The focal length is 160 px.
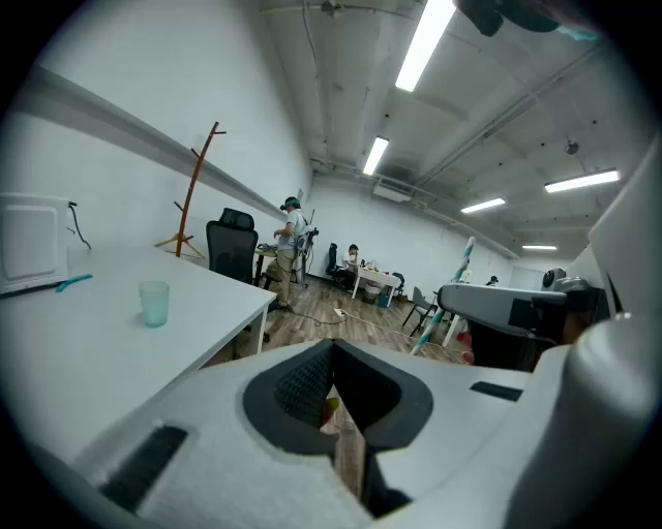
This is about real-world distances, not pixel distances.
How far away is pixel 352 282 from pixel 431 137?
3574 millimetres

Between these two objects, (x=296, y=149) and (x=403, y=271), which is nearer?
(x=296, y=149)

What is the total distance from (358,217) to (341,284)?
6.467 ft

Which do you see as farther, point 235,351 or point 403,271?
point 403,271

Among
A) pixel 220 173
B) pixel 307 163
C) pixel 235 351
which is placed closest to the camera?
pixel 235 351

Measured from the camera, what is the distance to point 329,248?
4.412 m

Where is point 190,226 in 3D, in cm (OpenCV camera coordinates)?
(-130.1, -34.5, 115.4)

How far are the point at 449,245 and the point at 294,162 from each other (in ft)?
16.239

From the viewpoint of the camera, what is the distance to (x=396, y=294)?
4.218 metres

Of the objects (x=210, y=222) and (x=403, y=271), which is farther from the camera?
(x=403, y=271)

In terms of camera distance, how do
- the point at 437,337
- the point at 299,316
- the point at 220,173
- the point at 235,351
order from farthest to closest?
the point at 437,337 > the point at 299,316 > the point at 220,173 > the point at 235,351

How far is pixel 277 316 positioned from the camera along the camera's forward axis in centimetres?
190.5

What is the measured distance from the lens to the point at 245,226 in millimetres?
1372

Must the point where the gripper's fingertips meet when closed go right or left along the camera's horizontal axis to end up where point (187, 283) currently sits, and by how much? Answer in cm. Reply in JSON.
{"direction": "left", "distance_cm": 59.1}

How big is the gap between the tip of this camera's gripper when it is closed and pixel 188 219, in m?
1.700

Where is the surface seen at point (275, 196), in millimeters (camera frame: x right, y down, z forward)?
(-935, -1146, 2473)

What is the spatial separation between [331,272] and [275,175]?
8.488 ft

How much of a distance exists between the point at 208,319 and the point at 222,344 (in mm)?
91

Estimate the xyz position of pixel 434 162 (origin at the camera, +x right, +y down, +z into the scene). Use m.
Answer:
(2.227, -2.161, 2.626)

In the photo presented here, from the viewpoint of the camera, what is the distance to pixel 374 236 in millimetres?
4361

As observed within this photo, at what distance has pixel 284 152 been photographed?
2.206 metres

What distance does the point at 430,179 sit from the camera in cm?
307.3

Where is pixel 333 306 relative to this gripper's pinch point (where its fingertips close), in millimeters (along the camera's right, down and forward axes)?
(49, 726, 2676)

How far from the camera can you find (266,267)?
3280mm

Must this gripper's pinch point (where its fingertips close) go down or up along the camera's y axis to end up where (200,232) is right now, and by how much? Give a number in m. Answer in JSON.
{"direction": "up", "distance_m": 0.363}

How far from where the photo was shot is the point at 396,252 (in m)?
4.358

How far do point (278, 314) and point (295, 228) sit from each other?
44.80 inches
